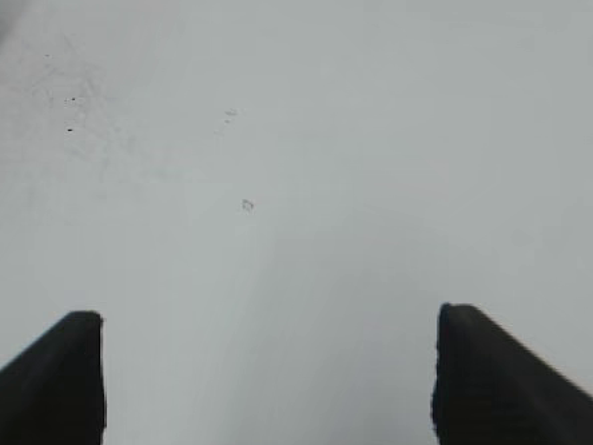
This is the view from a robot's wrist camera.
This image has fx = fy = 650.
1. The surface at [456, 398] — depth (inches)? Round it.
Approximately 4in.
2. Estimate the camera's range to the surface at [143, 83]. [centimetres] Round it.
Roughly 47cm.
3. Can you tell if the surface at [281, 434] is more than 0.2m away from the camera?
yes
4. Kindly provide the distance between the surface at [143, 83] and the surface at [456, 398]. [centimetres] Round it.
~41cm
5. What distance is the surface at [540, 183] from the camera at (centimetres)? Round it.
Estimated at 46cm.
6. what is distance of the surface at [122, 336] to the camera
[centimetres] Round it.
It's roughly 36cm from the lens.
